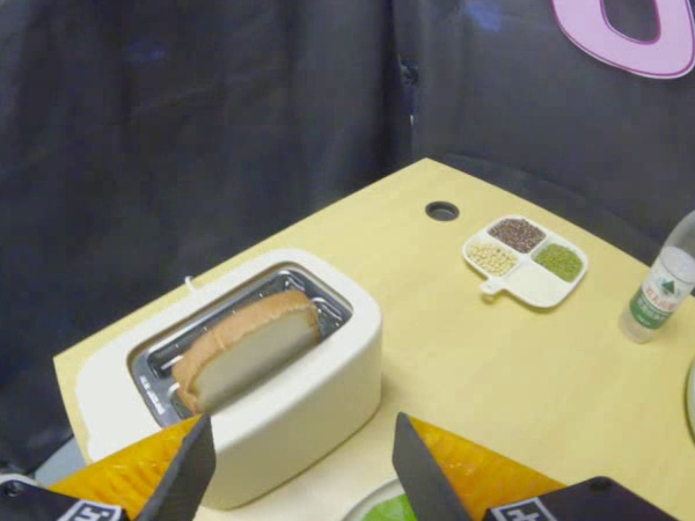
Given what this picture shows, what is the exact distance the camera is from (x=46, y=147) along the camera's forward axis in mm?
449

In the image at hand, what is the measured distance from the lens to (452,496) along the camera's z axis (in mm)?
77

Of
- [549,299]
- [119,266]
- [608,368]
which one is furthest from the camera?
[119,266]

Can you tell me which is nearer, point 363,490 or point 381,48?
point 363,490

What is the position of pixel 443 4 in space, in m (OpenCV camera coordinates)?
(0.194, -0.560, 0.543)

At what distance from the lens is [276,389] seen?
7.46 inches

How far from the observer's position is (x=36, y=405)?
635 millimetres

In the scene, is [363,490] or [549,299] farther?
[549,299]

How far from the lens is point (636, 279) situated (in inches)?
17.86

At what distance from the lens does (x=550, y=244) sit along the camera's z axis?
1.623 feet

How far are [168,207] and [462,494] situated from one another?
713 millimetres

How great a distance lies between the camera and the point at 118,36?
0.424m

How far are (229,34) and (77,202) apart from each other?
436 millimetres

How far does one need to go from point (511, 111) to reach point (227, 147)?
1.778 ft

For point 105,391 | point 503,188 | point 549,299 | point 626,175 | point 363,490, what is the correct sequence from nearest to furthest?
point 105,391 < point 363,490 < point 549,299 < point 626,175 < point 503,188

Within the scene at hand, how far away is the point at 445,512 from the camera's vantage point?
7.5 cm

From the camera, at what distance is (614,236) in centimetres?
58.5

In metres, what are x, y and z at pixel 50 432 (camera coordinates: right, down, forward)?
(-0.800, 0.531, 0.689)

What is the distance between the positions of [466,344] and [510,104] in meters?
0.515

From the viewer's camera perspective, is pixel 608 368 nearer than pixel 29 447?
Yes

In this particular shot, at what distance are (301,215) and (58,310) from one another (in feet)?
1.937

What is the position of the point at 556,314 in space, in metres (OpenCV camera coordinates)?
(0.261, 0.072, 0.417)

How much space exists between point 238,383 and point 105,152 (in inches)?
22.43
